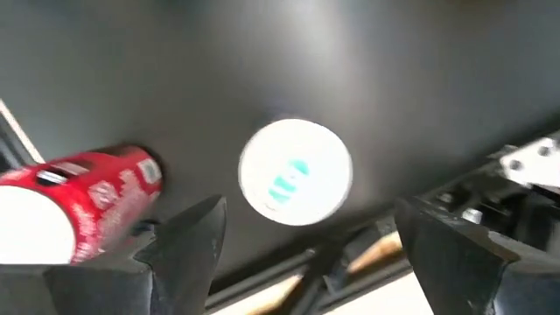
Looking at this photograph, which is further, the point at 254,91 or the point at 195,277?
the point at 254,91

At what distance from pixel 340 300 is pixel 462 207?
141mm

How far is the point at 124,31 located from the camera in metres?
0.25

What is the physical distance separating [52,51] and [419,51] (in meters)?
0.33

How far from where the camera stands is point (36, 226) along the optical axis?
0.15 metres

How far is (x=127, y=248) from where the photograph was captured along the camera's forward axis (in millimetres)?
65

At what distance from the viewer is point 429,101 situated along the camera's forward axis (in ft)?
0.89

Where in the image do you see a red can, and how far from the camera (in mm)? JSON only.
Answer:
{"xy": [83, 197], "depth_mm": 164}

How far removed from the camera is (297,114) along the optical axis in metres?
0.27

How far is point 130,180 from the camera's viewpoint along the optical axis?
20.9 cm

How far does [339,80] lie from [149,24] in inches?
7.00

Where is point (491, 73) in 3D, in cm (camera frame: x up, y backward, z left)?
(8.1, -26.8, -19.9)

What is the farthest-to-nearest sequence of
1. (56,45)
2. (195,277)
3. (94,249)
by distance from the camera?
(56,45) → (94,249) → (195,277)

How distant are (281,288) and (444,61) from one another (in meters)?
0.27

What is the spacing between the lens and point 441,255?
0.08m

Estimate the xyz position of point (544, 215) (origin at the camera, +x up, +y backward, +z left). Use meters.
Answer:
(-0.037, -0.179, -0.166)

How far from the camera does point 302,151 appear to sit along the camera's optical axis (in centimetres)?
18.1

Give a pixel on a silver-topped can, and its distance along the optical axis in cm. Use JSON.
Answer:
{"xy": [296, 171], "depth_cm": 18.3}

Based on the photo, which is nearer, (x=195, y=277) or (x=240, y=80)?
(x=195, y=277)
